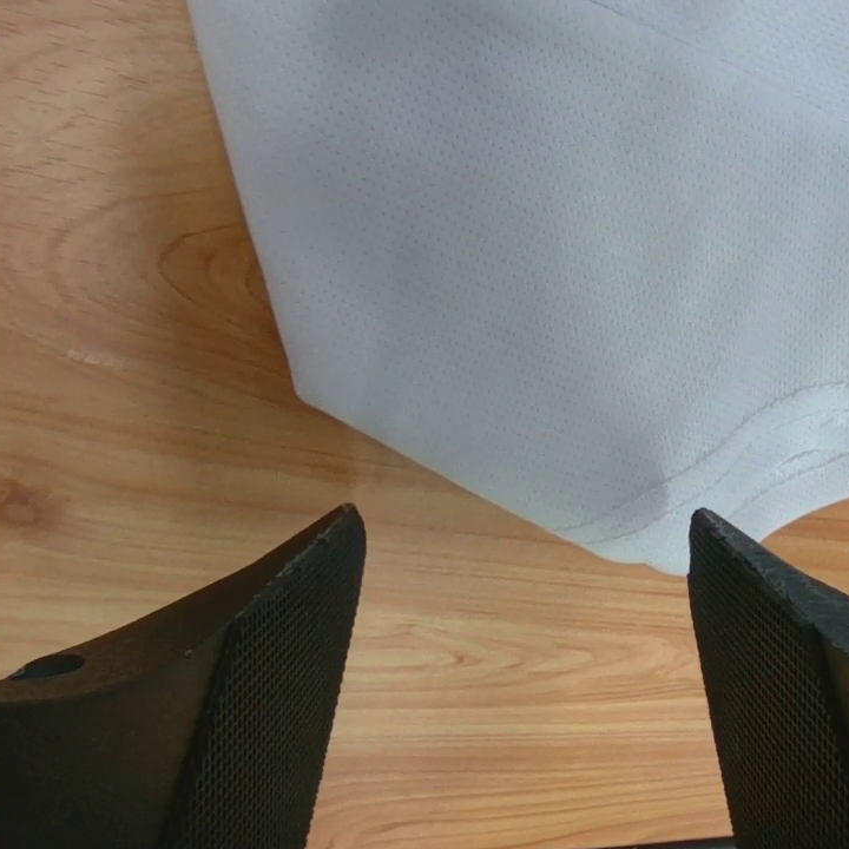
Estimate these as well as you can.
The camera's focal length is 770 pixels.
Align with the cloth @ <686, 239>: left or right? Right
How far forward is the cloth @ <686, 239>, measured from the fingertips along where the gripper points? 1.6 inches
